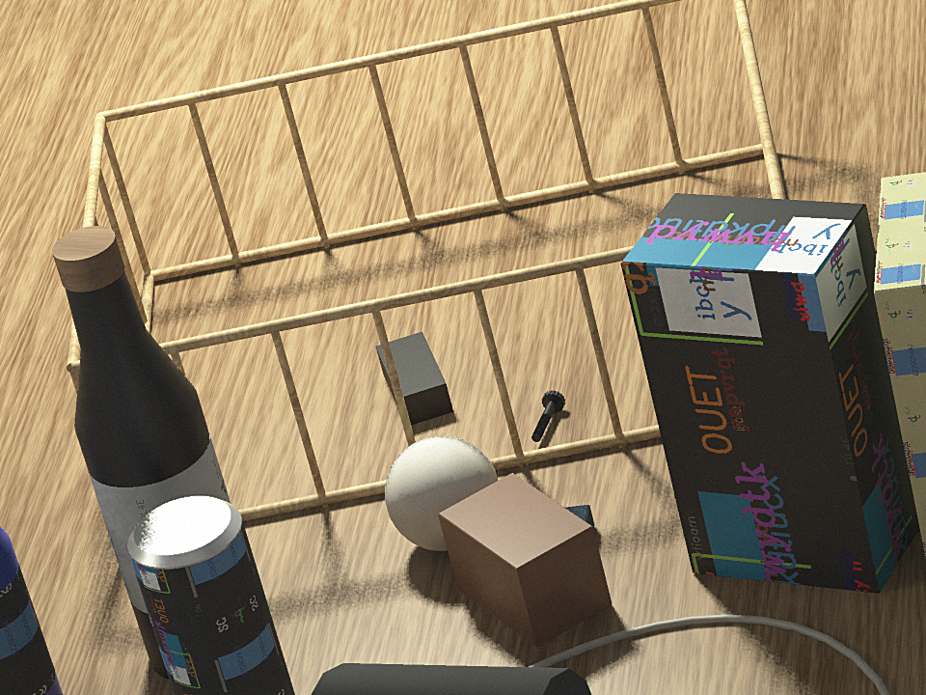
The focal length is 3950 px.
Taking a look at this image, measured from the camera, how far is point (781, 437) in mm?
1816

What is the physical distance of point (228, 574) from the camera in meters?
1.764

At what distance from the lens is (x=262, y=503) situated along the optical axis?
2.028m

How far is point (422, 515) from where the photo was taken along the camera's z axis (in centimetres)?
192.1

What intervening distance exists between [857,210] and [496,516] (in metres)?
0.235

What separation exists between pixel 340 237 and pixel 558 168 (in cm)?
13.3

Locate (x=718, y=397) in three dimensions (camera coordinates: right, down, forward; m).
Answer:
(0.117, 0.023, 1.820)

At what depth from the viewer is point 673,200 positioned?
6.030 ft

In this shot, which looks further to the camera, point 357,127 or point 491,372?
point 357,127

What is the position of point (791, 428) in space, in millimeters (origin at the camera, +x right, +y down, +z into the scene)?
(150, 37, 1810)

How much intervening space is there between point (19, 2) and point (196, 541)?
92.9cm

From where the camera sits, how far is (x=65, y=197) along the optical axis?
93.12 inches

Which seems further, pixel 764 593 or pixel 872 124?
pixel 872 124

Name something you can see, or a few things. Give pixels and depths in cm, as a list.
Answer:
- bolt (551, 406): 203.0 cm
- block (525, 559): 184.9 cm

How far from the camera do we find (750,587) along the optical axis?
187.1cm

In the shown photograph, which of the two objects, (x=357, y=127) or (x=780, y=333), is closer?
(x=780, y=333)

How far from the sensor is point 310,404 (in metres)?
2.100

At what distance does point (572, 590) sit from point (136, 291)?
425 mm
